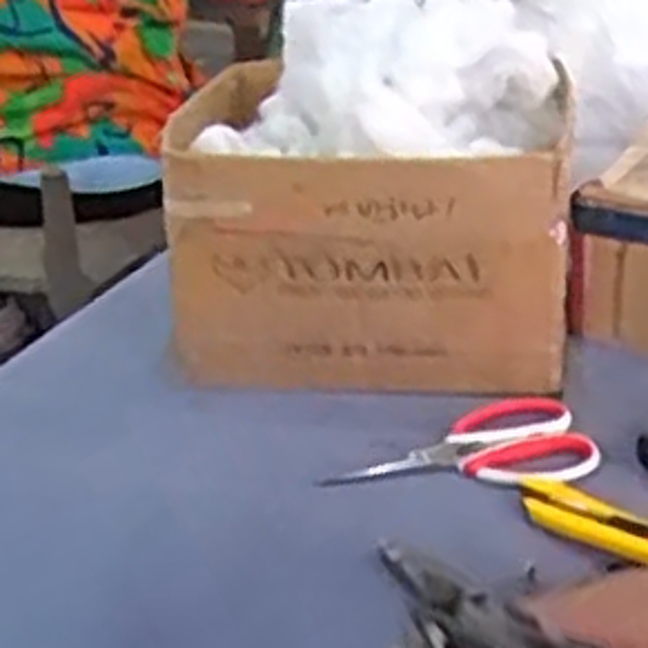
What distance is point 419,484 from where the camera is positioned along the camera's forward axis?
3.084 ft

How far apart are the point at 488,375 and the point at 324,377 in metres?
0.128

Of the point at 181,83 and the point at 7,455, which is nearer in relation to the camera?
the point at 7,455

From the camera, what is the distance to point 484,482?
93.2 centimetres

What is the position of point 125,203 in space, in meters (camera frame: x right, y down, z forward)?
(-0.321, -0.195, 2.199)

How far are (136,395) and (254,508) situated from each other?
17.2cm

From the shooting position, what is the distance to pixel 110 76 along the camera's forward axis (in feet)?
6.875

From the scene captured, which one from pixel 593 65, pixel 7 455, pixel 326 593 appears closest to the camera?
pixel 326 593

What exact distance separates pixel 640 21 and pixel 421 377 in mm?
1174

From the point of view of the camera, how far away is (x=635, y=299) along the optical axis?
3.441 ft

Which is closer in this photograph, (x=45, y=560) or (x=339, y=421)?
(x=45, y=560)

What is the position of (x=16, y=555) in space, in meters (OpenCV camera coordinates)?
(-0.202, 0.151, 0.912)

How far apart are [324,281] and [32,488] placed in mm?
255

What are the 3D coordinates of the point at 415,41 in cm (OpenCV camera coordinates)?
(7.0, -21.8, 103.4)

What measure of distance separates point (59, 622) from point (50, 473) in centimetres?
15.3

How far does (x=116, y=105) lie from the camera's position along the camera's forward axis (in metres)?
2.123

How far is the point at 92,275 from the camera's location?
2.270 metres

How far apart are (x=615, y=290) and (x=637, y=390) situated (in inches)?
3.22

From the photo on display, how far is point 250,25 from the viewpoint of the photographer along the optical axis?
2790mm

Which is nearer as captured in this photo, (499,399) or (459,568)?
(459,568)

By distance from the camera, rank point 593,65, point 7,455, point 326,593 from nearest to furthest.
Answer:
point 326,593 < point 7,455 < point 593,65

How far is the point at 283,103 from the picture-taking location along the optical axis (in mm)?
1068

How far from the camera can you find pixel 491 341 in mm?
1013
